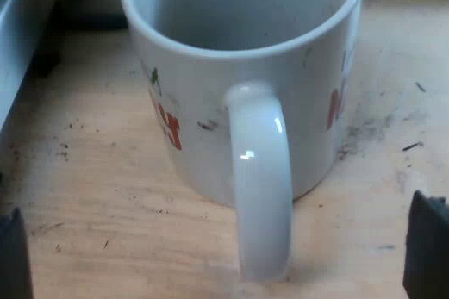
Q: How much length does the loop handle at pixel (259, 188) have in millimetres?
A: It comes to about 66 millimeters.
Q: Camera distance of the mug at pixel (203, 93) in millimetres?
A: Close to 176 millimeters.
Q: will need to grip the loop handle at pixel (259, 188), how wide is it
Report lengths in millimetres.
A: 17 millimeters
